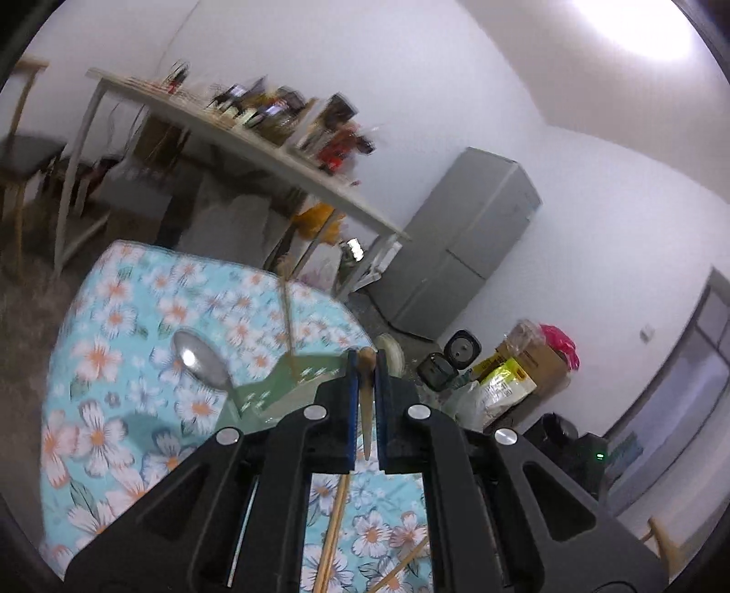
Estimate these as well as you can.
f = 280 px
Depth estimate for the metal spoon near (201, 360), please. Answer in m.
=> 0.180 metres.
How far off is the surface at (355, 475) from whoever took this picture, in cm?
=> 30.6 centimetres.
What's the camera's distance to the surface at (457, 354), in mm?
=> 1854 millimetres.
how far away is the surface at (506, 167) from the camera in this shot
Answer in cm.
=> 173.5 centimetres.
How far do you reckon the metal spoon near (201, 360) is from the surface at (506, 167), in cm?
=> 216.1 centimetres.
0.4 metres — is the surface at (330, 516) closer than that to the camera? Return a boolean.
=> True
